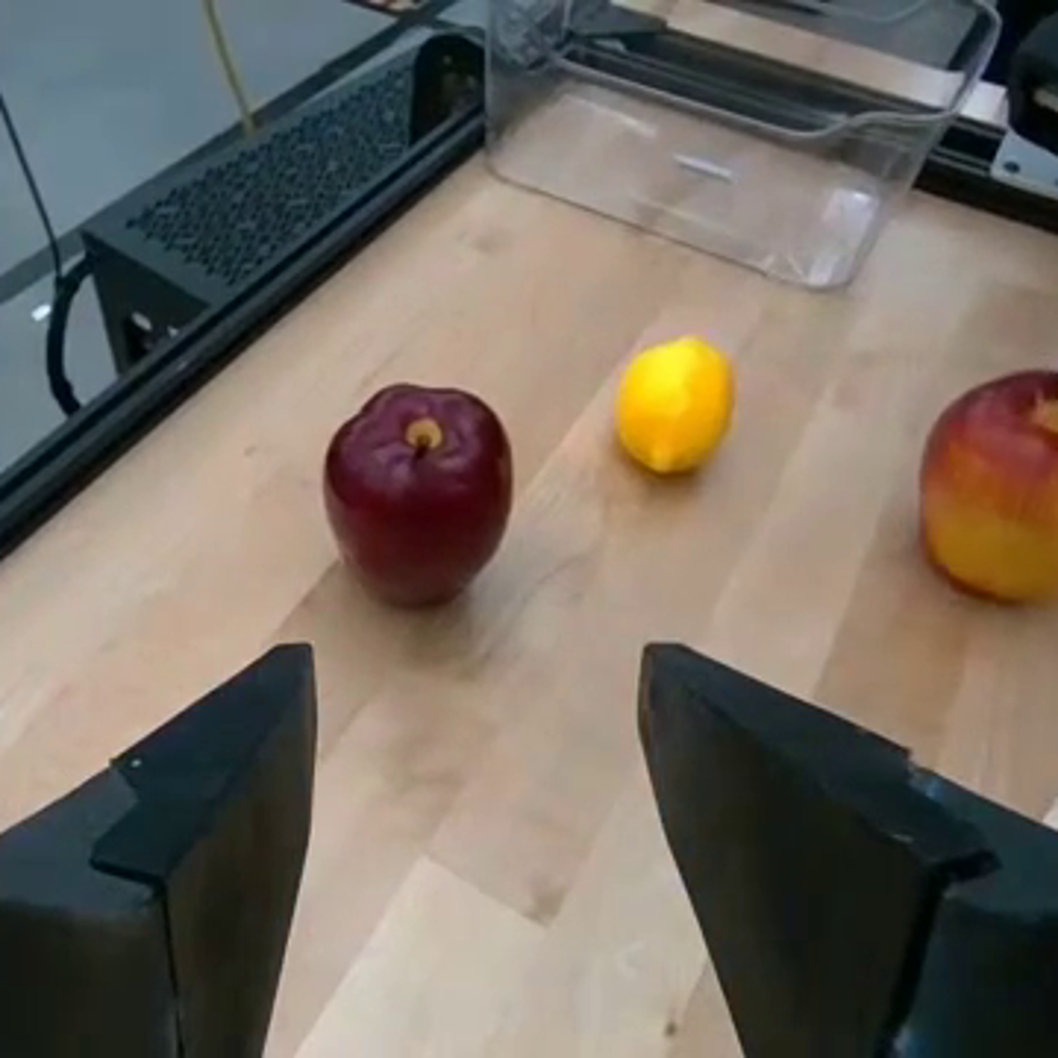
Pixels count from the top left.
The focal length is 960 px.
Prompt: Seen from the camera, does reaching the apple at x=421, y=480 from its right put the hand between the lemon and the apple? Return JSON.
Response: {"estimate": "yes"}

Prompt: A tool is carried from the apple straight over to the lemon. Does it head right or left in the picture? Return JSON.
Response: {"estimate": "right"}

